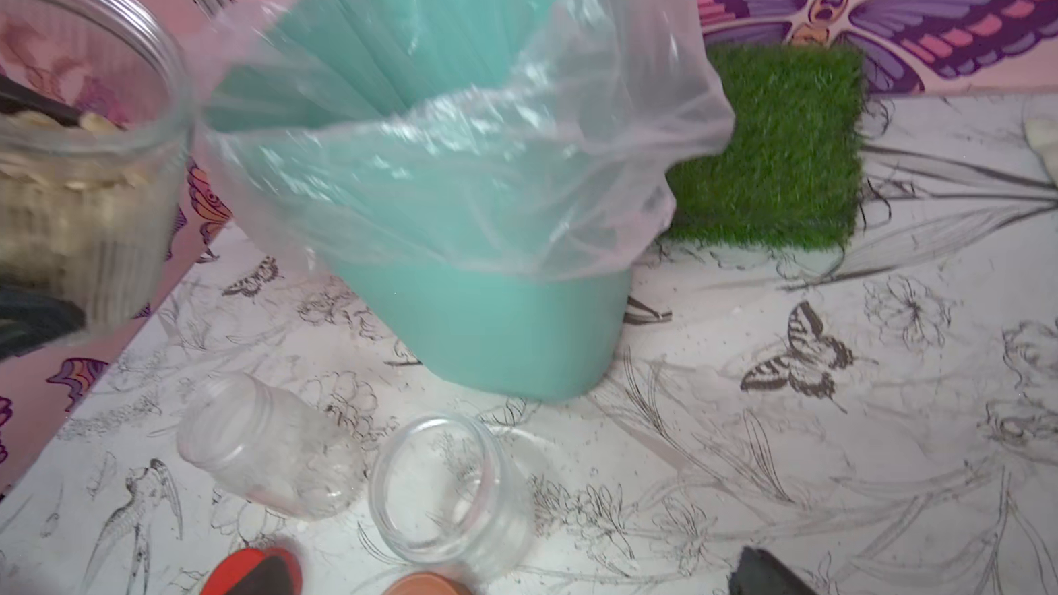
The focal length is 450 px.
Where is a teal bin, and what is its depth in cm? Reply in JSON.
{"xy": [453, 120], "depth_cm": 15.8}
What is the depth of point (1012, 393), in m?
0.294
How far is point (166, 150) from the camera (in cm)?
14.3
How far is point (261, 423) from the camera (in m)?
0.299
